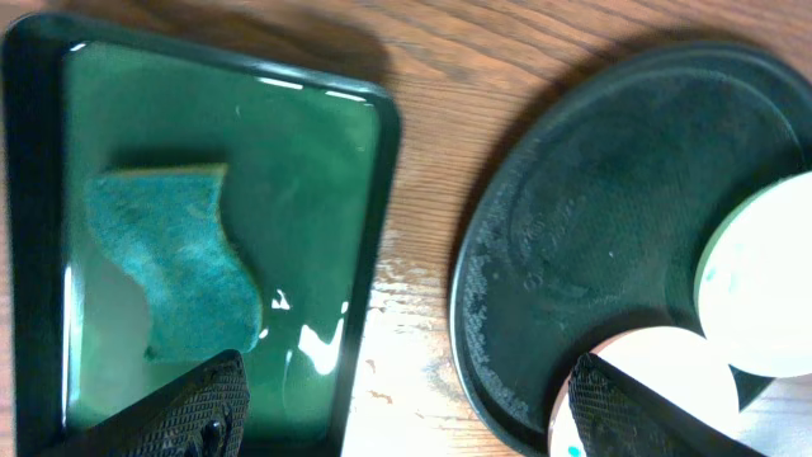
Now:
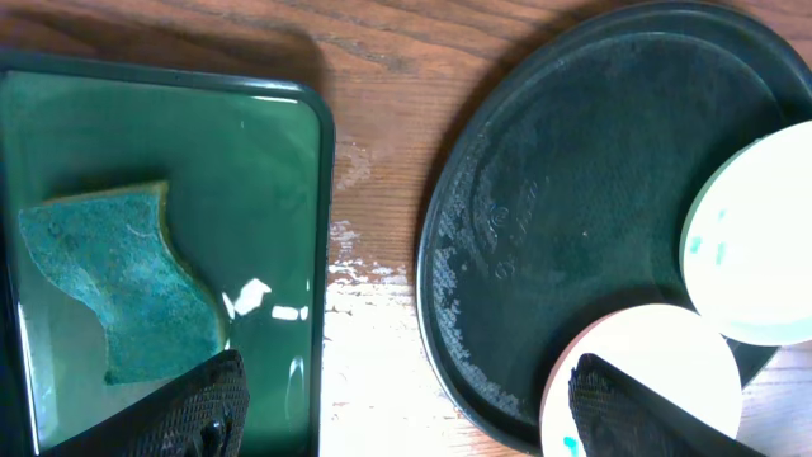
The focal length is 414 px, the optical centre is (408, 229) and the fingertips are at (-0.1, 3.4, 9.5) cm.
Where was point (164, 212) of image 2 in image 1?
[222, 195]
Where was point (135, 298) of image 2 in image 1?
[185, 277]
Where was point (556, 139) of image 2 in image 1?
[597, 160]
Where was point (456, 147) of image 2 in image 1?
[506, 160]
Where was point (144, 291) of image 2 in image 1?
[195, 271]
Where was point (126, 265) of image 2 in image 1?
[181, 244]
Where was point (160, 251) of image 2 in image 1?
[215, 234]
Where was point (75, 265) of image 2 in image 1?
[132, 240]
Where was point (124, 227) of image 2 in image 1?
[185, 207]
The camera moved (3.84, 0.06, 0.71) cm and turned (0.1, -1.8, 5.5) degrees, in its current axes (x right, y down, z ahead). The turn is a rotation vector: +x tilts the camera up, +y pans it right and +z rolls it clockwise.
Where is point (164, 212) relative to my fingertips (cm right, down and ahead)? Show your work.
Same point in image 1: (222, 195)
Lens distortion: small
Corrected for the turn = (222, 195) rotated by (-0.1, 1.8, -5.5) degrees = (235, 213)
Shift in x = 235 - 164 = 71 px
Pixels from centre = 235 - 408 = -173 px
Depth = (focal length · move right - pixels from centre · move ahead) / shift = (414 · 3.84 - (-173) · 0.71) / 71 = (1589.76 - (-122.83)) / 71 = 1712.59 / 71 = 24.1 cm
Right of the camera ≈ -14.4 cm
Down from the camera ≈ -1.0 cm
From the fingertips = (right, down, depth) - fingertips = (-14.4, -1.0, 24.1) - (-0.1, 3.4, 9.5) = (-14.3, -4.4, 14.6) cm
Between the fingers? no
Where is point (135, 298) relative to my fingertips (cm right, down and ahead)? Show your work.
Same point in image 1: (185, 277)
Lens distortion: small
Corrected for the turn = (185, 277) rotated by (-0.1, 1.8, -5.5) degrees = (207, 297)
Shift in x = 207 - 135 = 72 px
Pixels from centre = 207 - 408 = -201 px
Depth = (focal length · move right - pixels from centre · move ahead) / shift = (414 · 3.84 - (-201) · 0.71) / 72 = (1589.76 - (-142.71)) / 72 = 1732.47 / 72 = 24.1 cm
Right of the camera ≈ -16.2 cm
Down from the camera ≈ 4.0 cm
From the fingertips = (right, down, depth) - fingertips = (-16.2, 4.0, 24.1) - (-0.1, 3.4, 9.5) = (-16.1, 0.6, 14.6) cm
Between the fingers? no
